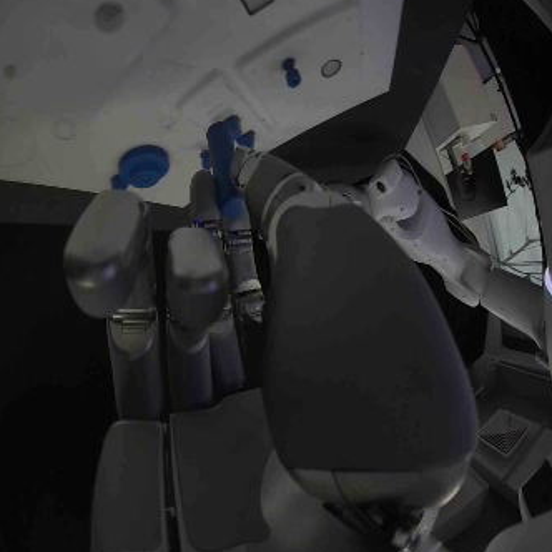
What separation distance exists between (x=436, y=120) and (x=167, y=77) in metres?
1.70

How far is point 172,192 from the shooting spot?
12.45 inches

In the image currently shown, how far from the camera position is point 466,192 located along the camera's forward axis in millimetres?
1260

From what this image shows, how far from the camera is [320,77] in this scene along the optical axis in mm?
193

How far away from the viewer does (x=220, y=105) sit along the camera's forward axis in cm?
19.1

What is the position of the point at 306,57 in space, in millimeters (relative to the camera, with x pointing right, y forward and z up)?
(27, 163, 159)

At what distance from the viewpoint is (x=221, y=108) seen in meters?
0.20

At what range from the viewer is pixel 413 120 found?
356 millimetres

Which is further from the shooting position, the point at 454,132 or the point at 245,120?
the point at 454,132

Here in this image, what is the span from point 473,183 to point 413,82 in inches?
63.17

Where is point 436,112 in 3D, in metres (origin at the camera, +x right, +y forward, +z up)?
(1.079, 1.101, 0.864)

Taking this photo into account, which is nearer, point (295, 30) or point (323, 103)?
point (295, 30)

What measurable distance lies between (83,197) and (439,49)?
19.01 inches

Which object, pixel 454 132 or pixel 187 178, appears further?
pixel 454 132

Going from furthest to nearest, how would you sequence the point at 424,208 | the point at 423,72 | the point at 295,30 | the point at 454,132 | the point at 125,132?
1. the point at 454,132
2. the point at 424,208
3. the point at 423,72
4. the point at 125,132
5. the point at 295,30

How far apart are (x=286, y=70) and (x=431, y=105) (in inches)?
62.76

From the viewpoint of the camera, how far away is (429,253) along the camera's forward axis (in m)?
0.41

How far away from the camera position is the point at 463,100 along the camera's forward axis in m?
0.95

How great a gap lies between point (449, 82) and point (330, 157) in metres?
1.36

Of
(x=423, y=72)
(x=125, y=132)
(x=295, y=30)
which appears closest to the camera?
(x=295, y=30)

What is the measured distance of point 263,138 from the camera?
0.908ft

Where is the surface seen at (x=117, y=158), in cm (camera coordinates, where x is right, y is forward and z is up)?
(-17.2, 19.2, 9.7)

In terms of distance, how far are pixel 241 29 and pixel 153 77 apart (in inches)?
2.90
